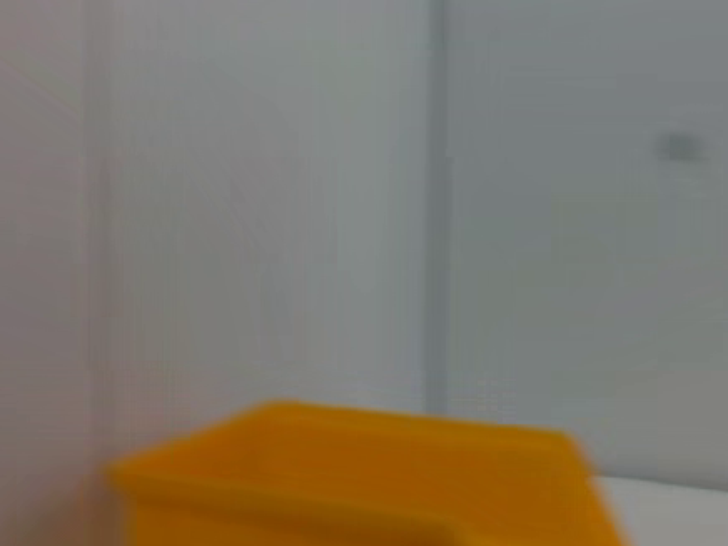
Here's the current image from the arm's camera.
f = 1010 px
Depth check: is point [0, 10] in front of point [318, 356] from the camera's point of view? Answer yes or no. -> Yes
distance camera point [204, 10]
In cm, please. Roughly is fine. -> 59 centimetres, roughly.
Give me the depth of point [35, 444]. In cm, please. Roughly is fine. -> Point [35, 444] sits about 50 centimetres away.
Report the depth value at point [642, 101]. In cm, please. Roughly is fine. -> The camera is 82 centimetres from point [642, 101].
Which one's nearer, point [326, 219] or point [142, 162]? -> Should be point [142, 162].
